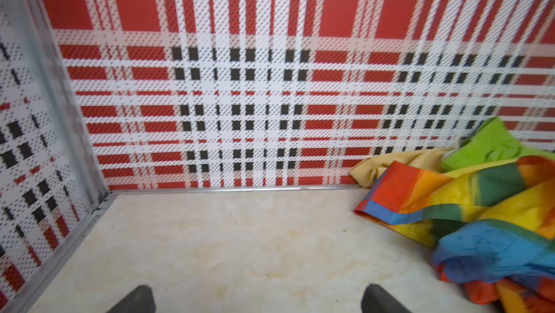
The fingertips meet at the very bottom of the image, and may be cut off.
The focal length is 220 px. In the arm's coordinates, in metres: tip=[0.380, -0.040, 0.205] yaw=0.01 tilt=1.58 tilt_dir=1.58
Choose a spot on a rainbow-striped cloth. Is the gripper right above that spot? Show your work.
Rainbow-striped cloth: at (490, 214)
Going straight down, the gripper lands: below the picture
Error right in the picture ≈ 0.317 m
Error up in the picture ≈ 0.174 m
Picture right, in the arm's axes = (cos(yaw), sin(yaw)) = (cos(0.01), sin(0.01)) = (1.000, 0.010)
Picture up, in the arm's axes = (-sin(yaw), cos(yaw)) = (-0.010, 1.000)
Move = error right × picture right + error up × picture up = 0.317 × (1.000, 0.010) + 0.174 × (-0.010, 1.000) = (0.315, 0.177) m
Target = tip + move = (0.380, -0.040) + (0.315, 0.177) = (0.695, 0.137) m
Length of the move = √(0.315² + 0.177²) = 0.361 m
Lined up (within 0.02 m)? 0.361 ≥ 0.02, so no
